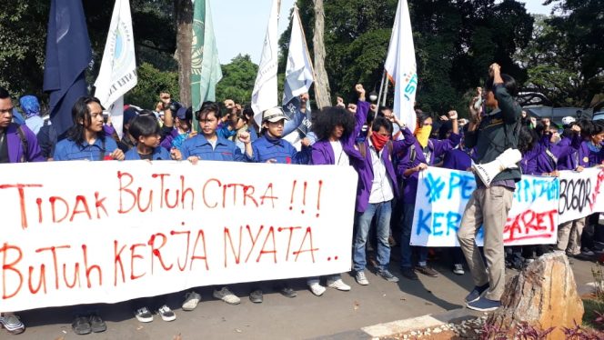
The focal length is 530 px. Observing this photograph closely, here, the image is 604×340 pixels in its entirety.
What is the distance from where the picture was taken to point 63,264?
3832mm

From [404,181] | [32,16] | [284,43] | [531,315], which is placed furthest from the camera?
[284,43]

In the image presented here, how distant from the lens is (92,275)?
155 inches

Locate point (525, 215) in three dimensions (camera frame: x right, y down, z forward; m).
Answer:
(2.58, 0.53, 6.12)

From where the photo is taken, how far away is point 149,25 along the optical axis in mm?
15750

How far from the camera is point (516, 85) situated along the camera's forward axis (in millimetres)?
4332

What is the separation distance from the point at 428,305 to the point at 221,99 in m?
30.9

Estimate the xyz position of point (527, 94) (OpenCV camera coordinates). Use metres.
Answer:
(16.32, -5.50, 38.38)

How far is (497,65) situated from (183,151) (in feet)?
9.08

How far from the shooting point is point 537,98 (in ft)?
138

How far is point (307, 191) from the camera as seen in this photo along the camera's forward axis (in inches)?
193

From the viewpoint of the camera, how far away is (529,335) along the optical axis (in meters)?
3.23

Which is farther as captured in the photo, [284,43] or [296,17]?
[284,43]

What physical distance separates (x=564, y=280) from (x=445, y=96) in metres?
22.3

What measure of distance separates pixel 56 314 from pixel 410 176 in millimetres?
3675

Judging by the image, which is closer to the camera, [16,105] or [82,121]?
[82,121]

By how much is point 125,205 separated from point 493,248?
301 centimetres

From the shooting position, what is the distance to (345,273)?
18.9ft

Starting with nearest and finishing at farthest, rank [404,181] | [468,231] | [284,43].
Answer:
[468,231], [404,181], [284,43]

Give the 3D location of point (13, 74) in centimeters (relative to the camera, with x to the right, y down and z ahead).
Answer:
(-746, -248, 1368)

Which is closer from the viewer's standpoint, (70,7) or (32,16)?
(70,7)

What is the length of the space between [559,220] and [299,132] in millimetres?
3469

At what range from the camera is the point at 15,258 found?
12.1 feet
